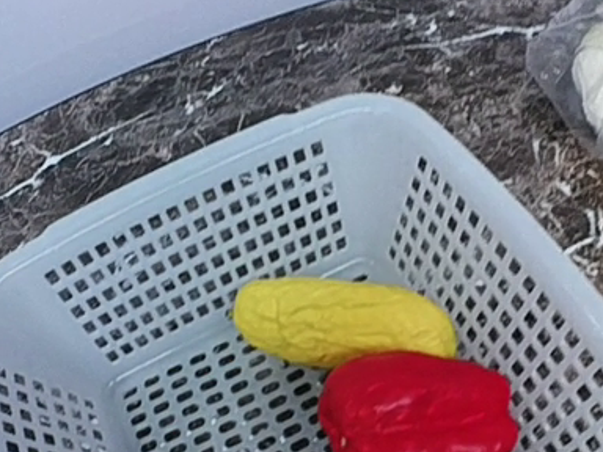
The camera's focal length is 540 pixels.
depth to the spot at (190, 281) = 299 millimeters
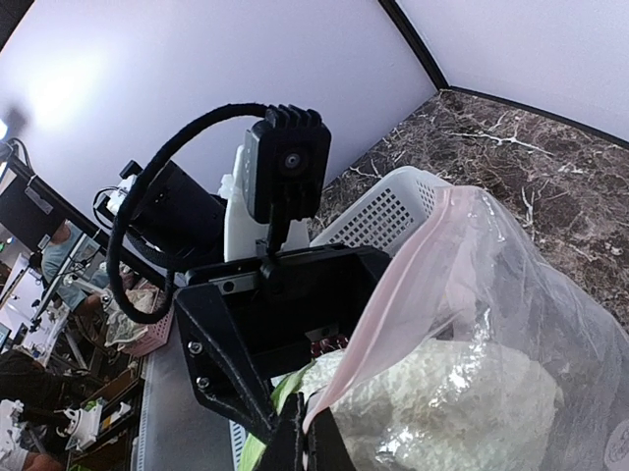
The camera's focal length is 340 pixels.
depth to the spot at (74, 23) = 574 millimeters
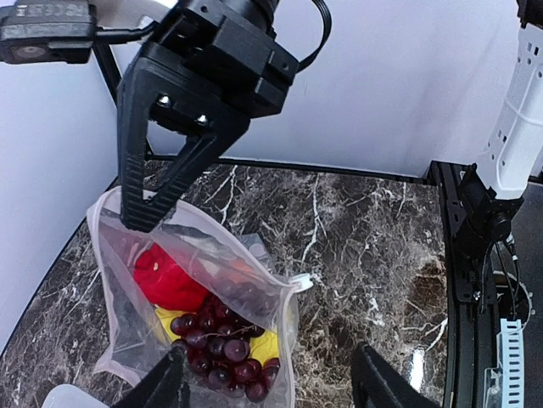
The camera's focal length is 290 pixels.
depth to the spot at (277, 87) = 127 millimeters
